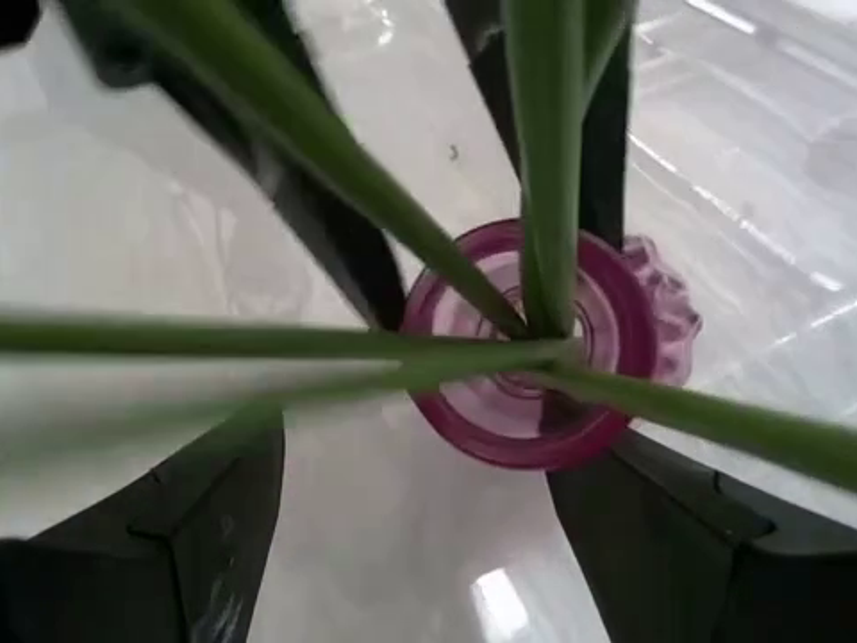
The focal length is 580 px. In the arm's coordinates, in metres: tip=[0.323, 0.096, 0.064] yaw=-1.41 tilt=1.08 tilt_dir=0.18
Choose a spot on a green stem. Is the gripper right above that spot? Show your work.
Green stem: at (197, 29)
Where the gripper would land: (411, 558)
Offset right in the image ≈ -0.029 m
Offset up in the image ≈ 0.021 m
Image right, in the arm's axes = (cos(yaw), sin(yaw)) = (cos(-1.41), sin(-1.41)) = (0.160, -0.987)
Image up, in the arm's axes = (-sin(yaw), cos(yaw)) = (0.987, 0.160)
Move = offset right × image right + offset up × image up = -0.029 × (0.160, -0.987) + 0.021 × (0.987, 0.160) = (0.016, 0.032) m
New position = tip + move = (0.323, 0.096) + (0.016, 0.032) = (0.339, 0.128) m
Length of the move = √(0.016² + 0.032²) = 0.036 m
Lined up (within 0.02 m)? 0.036 ≥ 0.02, so no
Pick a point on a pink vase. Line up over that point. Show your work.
Pink vase: at (541, 420)
Where the gripper would land: (411, 558)
Offset right in the image ≈ 0.020 m
Offset up in the image ≈ -0.008 m (measured parallel to the ground, though from here the point appears above the landing spot)
Image right, in the arm's axes = (cos(yaw), sin(yaw)) = (cos(-1.41), sin(-1.41)) = (0.160, -0.987)
Image up, in the arm's axes = (-sin(yaw), cos(yaw)) = (0.987, 0.160)
Move = offset right × image right + offset up × image up = 0.020 × (0.160, -0.987) + (-0.008) × (0.987, 0.160) = (-0.005, -0.021) m
New position = tip + move = (0.323, 0.096) + (-0.005, -0.021) = (0.318, 0.075) m
Length of the move = √((-0.005)² + (-0.021)²) = 0.022 m
Already lined up (within 0.02 m)? 0.022 ≥ 0.02, so no
